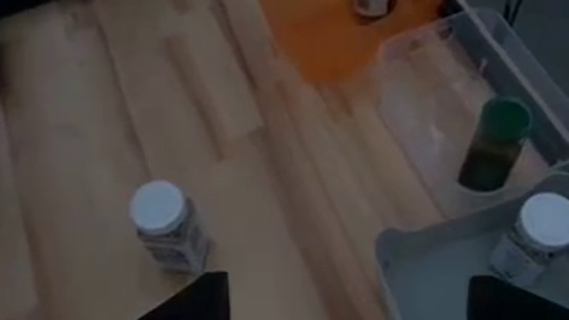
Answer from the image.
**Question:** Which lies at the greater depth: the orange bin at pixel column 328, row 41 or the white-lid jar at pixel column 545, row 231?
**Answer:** orange bin

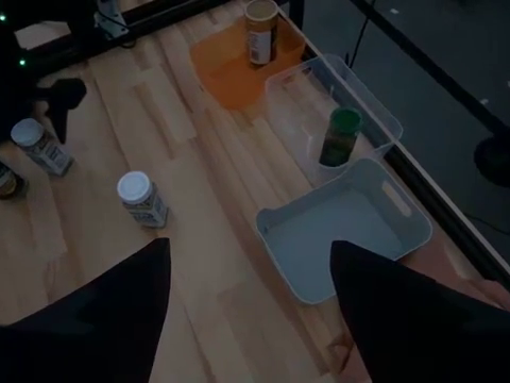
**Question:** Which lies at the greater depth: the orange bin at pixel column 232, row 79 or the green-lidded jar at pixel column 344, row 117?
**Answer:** orange bin

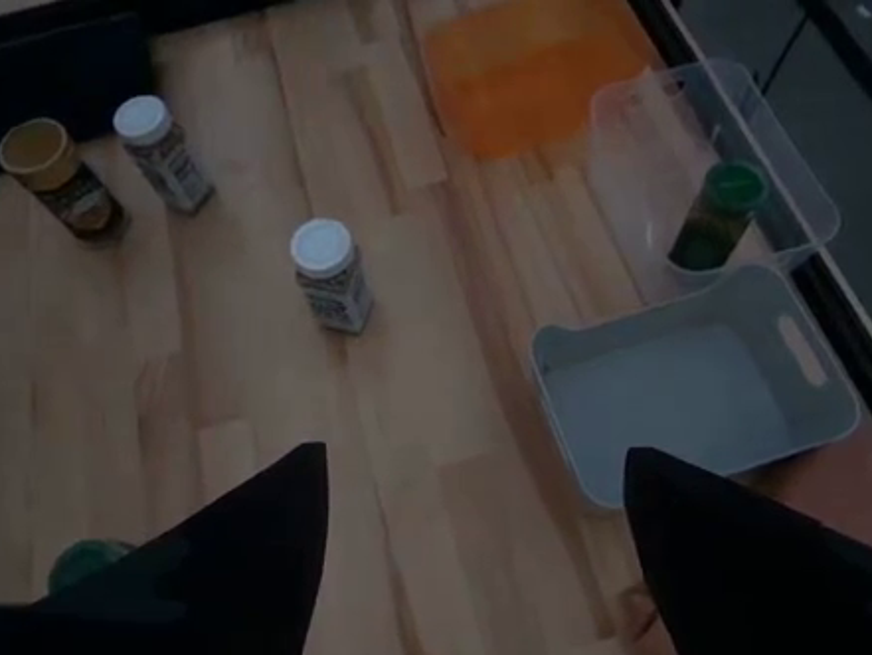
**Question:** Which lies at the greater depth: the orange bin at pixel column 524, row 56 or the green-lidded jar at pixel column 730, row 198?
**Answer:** orange bin

